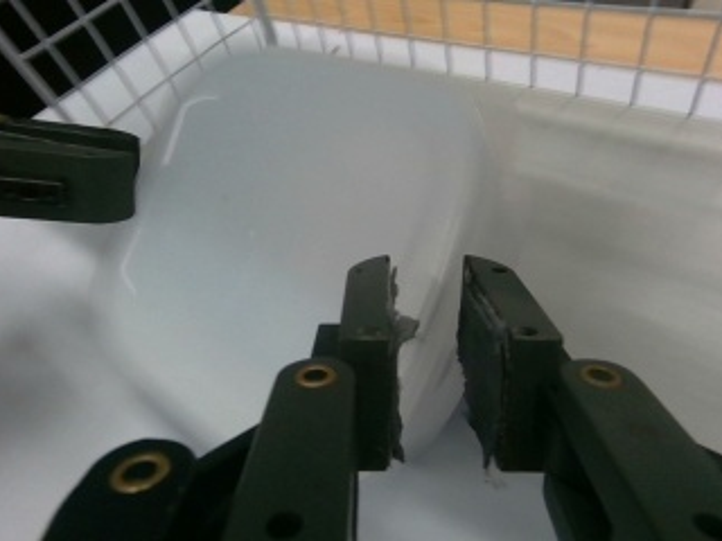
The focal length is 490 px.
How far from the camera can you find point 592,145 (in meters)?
0.212

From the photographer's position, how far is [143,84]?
390 millimetres

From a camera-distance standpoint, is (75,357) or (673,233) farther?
(75,357)

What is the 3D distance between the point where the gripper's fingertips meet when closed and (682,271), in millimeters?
113

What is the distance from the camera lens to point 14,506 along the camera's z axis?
0.200 meters

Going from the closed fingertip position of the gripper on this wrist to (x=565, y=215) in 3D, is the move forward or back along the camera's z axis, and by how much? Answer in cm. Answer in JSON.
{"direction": "forward", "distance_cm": 8.1}

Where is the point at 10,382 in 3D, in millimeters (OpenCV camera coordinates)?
(-168, 54, 242)

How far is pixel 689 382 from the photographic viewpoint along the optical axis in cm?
14.4

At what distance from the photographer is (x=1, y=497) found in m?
0.204

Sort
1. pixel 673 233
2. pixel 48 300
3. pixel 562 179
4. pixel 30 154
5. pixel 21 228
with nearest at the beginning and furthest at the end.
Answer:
pixel 30 154 < pixel 673 233 < pixel 562 179 < pixel 48 300 < pixel 21 228

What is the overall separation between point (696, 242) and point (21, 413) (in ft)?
0.953

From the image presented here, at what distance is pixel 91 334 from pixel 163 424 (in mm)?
73

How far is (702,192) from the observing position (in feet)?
0.600

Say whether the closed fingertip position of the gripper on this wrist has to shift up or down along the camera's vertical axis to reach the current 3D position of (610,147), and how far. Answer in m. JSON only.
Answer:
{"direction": "up", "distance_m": 0.060}

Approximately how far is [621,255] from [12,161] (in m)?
0.204

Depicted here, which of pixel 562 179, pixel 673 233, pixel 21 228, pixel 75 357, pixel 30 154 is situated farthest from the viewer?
pixel 21 228

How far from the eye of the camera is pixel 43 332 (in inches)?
10.11

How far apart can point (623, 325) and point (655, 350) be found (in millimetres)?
12

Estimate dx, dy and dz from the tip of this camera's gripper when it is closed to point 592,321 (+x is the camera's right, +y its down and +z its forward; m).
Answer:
(0.065, 0.011, 0.052)

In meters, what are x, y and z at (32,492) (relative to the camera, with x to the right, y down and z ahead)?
(-0.131, 0.089, 0.202)

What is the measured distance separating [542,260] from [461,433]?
2.80 inches

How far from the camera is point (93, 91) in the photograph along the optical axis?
40.8 cm

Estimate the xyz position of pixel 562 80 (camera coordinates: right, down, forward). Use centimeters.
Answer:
(10.7, -10.1, 25.4)

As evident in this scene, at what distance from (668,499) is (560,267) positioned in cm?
14.4

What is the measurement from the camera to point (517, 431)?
0.073 metres

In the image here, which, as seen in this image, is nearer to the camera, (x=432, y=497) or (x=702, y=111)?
(x=432, y=497)

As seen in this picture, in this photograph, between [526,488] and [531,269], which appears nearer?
[526,488]
